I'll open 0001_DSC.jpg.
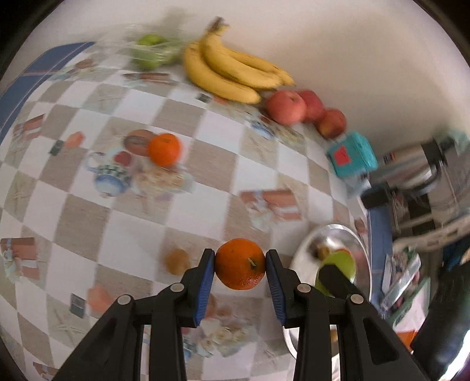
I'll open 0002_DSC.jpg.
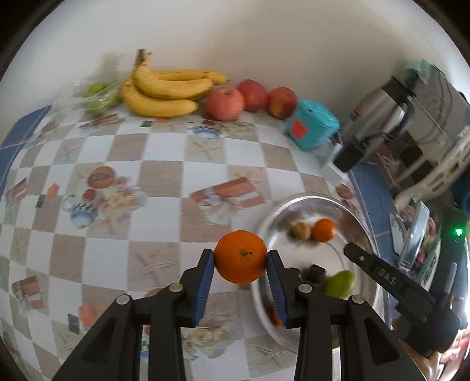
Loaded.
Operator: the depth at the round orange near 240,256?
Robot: About 11.0 centimetres from the camera.
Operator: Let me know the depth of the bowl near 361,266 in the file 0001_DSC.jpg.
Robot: About 28.0 centimetres from the camera.
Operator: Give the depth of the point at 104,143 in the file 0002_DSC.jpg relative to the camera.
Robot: Approximately 23.7 centimetres.
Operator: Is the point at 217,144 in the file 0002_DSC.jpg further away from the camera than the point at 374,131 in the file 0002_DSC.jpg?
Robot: no
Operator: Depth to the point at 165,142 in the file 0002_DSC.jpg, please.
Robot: Somewhere near 26.8 centimetres.
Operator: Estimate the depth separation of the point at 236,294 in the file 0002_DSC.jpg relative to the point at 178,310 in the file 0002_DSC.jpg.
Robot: That's about 13.2 centimetres.
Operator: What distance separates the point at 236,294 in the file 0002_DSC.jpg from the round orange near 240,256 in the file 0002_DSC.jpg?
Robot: ~11.3 centimetres
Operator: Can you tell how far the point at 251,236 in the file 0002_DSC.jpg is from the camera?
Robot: 12.1 centimetres, roughly.
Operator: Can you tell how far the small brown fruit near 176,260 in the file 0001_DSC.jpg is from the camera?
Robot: Looks like 16.0 centimetres.
